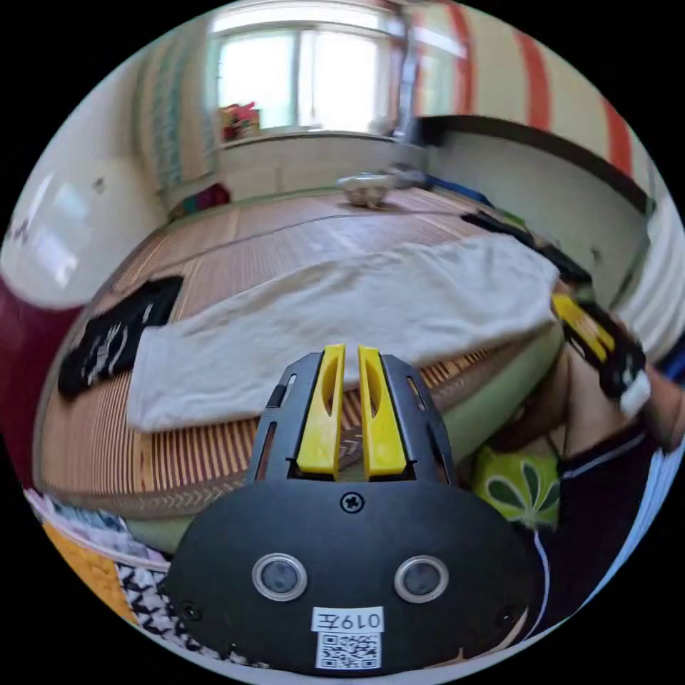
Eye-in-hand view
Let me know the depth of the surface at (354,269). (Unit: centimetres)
41.7 centimetres.
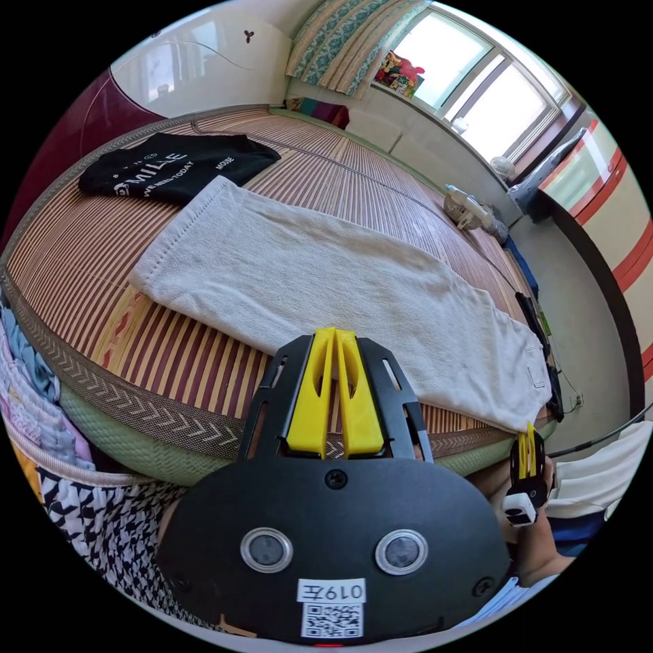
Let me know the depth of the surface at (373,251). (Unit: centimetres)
29.8 centimetres.
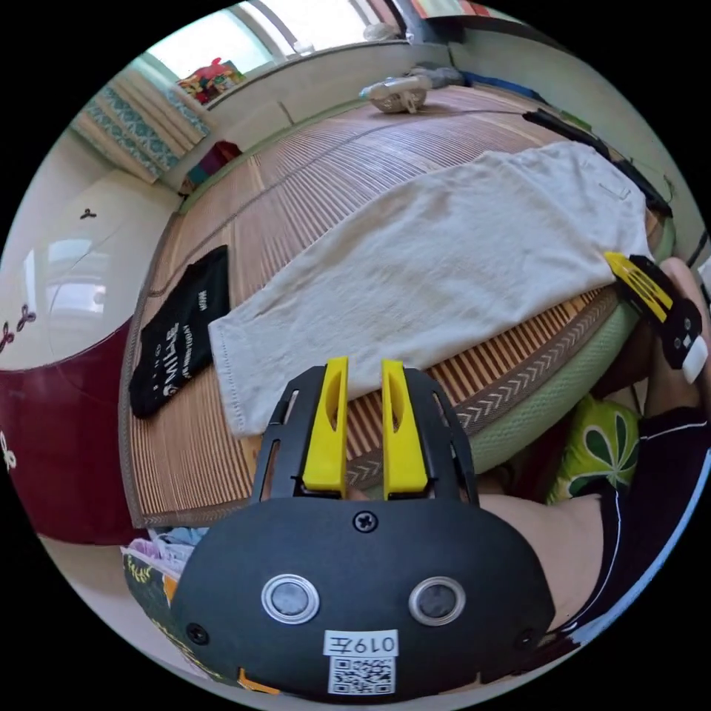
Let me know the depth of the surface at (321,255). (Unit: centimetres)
30.1 centimetres.
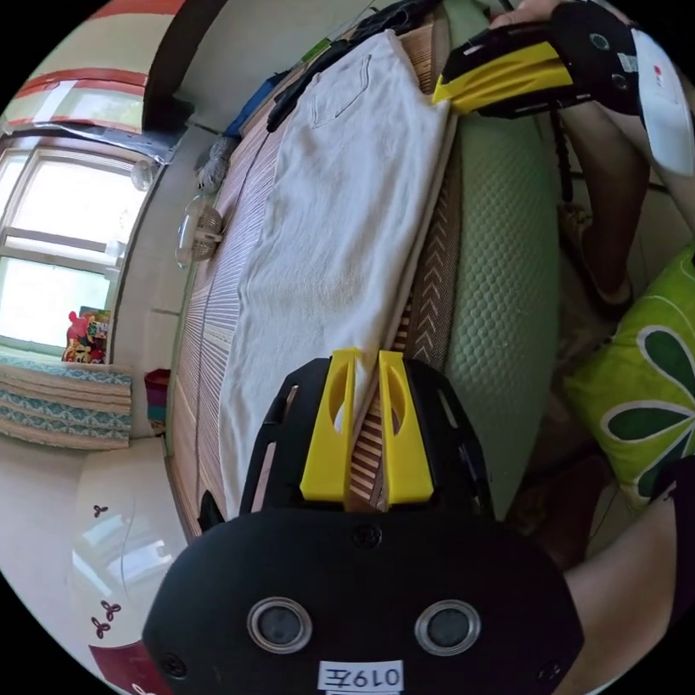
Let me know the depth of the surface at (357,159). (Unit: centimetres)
27.3 centimetres.
